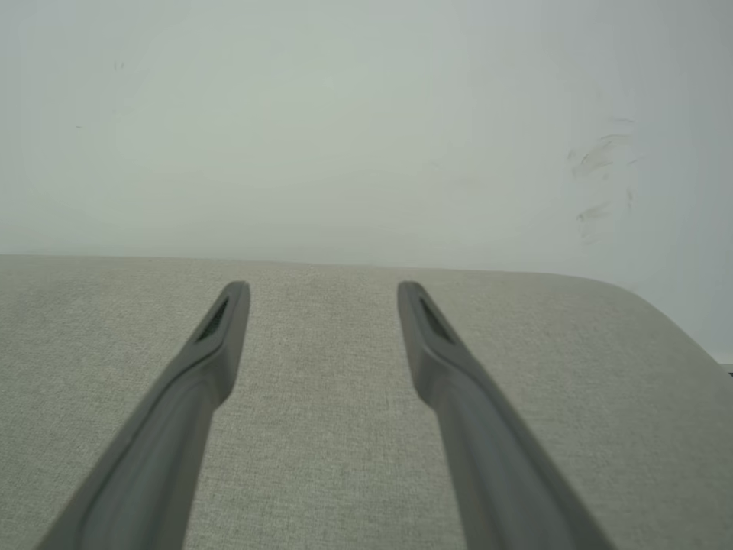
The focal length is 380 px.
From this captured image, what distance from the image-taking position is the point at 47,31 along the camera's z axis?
497mm

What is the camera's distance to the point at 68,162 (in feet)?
1.962

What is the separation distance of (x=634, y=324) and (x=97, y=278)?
0.625m

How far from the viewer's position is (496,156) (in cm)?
60.7

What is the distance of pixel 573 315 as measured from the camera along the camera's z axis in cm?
42.6

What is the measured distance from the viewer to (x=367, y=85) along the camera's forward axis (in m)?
0.552

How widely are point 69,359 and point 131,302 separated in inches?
3.71

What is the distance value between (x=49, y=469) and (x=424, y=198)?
0.584 m

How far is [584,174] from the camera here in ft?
2.044

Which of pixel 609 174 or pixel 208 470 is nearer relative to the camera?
pixel 208 470

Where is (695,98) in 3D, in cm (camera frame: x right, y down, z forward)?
(47.3, -25.4, 57.0)

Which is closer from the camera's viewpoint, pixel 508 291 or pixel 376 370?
pixel 376 370

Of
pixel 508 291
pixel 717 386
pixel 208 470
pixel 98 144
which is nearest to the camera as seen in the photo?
pixel 208 470

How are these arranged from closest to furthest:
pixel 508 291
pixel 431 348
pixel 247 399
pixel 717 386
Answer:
pixel 431 348
pixel 247 399
pixel 717 386
pixel 508 291

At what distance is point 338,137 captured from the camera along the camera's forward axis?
23.13 inches

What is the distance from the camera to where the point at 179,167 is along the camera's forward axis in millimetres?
606

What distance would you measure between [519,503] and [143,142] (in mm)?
712

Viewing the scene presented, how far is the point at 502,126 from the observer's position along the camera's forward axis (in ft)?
1.921

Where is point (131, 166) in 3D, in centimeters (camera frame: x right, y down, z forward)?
(-41.4, -19.4, 60.4)

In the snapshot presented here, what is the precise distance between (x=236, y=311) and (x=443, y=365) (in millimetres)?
52

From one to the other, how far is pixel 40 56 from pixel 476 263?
0.813m

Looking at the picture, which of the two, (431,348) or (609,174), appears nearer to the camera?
(431,348)

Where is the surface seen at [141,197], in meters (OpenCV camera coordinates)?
(-0.413, -0.144, 0.633)
